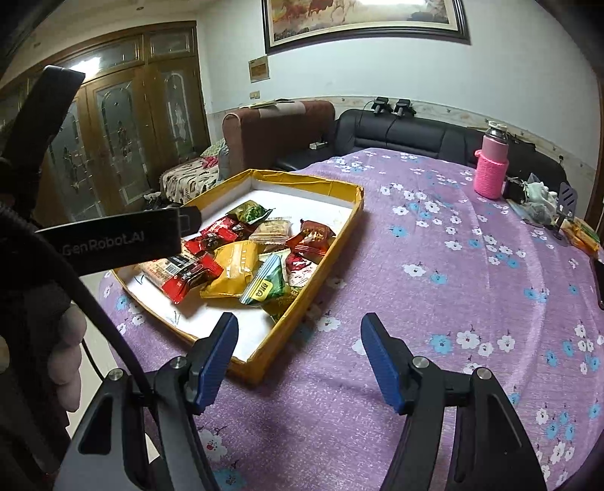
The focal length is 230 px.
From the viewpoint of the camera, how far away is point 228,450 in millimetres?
108

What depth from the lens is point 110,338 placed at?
1.90 inches

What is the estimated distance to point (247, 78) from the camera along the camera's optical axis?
2035mm

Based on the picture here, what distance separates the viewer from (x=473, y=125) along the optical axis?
1085 mm

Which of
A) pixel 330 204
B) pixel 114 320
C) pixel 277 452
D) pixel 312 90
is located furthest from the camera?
pixel 312 90

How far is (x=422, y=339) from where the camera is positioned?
0.584 feet

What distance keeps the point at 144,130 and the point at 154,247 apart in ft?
10.36

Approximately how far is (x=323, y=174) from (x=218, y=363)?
43.7 centimetres

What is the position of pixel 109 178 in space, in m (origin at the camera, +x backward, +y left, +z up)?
(-1.979, 2.274, 0.918)

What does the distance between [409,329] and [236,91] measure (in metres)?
3.01

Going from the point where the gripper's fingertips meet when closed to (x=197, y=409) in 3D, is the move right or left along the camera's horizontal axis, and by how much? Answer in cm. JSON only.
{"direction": "left", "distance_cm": 3.5}

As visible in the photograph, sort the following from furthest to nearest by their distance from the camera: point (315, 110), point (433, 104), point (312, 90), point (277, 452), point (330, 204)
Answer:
1. point (312, 90)
2. point (315, 110)
3. point (433, 104)
4. point (330, 204)
5. point (277, 452)

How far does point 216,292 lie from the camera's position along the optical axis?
0.709 feet

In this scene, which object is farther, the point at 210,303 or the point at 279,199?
the point at 279,199

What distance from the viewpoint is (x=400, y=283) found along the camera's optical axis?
0.23 m

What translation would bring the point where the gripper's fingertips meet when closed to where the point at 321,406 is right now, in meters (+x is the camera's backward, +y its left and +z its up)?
(-0.010, -0.014, -0.070)

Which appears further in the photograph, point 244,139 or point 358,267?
point 244,139

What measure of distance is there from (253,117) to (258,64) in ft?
4.61

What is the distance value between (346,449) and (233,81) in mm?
3151

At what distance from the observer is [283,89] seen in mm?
1889

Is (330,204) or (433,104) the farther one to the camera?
(433,104)

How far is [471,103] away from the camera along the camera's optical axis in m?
1.00

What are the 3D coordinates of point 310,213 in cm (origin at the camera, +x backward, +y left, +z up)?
(-36.2, -1.7, 6.6)

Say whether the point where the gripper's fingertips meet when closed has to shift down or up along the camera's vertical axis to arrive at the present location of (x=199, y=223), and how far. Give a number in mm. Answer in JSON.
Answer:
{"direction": "up", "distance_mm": 58}

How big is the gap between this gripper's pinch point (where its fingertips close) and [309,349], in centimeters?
6.6

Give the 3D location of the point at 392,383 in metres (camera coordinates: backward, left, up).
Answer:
(-0.070, -0.034, -0.046)

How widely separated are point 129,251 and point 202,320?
5.87 inches
